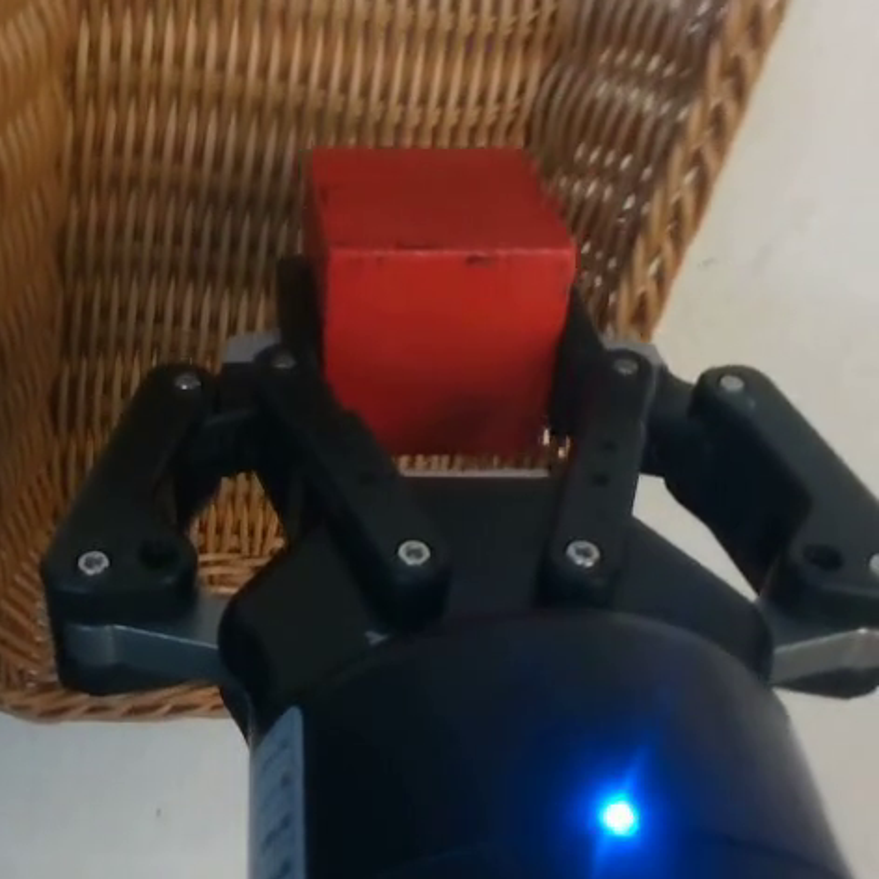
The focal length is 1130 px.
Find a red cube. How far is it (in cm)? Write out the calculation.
Location: (442, 256)
Opposite edges: (321, 300), (567, 303)
Size in the image = √((567 - 321)² + (303 - 300)²) = 246 px
Physical size ≈ 4.2 cm
Depth = focal length · physical size / size in the image = 1130 · 4.2 / 246 = 19.3 cm
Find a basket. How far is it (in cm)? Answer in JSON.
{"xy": [107, 148], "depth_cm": 30.8}
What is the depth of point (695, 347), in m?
0.377
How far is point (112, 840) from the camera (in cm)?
50.5
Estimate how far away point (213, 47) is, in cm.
29.4
